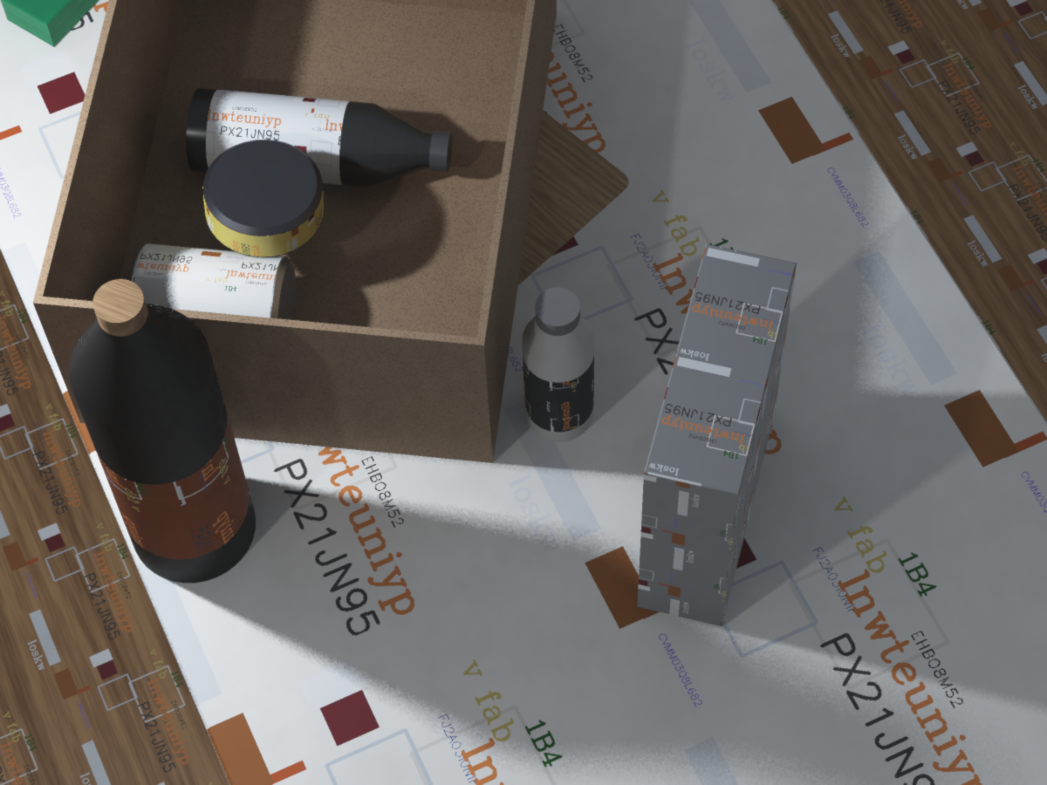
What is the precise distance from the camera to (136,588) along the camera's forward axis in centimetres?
259.0

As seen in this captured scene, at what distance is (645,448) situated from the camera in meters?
1.716

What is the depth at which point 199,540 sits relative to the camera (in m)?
1.619

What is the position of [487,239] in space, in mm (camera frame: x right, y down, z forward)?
(-27, -114, 1799)

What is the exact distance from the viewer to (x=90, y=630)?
256.8 cm

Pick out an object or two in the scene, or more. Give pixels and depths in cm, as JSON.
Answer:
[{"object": "can", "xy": [263, 198], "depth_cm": 170.5}, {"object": "bottle", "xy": [316, 130], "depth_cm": 177.6}]

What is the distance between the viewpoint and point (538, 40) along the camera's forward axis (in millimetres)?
1759

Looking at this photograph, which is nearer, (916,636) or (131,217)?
(916,636)

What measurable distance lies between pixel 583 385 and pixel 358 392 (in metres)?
0.155

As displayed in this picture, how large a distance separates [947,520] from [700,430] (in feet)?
0.915

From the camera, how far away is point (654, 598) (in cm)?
163.8

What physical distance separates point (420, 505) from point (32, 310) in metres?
0.334

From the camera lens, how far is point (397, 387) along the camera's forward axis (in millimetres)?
1630

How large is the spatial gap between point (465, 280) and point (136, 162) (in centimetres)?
26.4

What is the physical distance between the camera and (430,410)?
165.3 cm

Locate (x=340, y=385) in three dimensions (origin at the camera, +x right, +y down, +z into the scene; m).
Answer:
(-0.124, -0.005, 1.636)

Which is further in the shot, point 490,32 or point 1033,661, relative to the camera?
point 490,32

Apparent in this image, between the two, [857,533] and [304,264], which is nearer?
[857,533]
